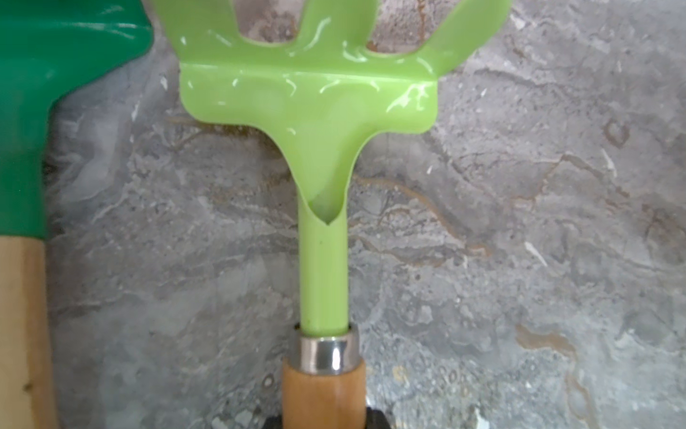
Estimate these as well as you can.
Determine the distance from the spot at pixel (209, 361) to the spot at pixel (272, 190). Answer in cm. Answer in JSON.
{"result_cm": 5.1}

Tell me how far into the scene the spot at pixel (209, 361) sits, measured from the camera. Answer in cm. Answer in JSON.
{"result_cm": 8.7}

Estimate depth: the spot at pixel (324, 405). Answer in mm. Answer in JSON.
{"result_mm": 72}

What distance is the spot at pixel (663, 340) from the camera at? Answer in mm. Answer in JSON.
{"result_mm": 142}

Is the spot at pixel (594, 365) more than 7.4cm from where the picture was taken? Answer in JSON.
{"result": true}

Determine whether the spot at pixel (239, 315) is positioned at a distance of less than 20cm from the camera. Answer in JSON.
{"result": true}

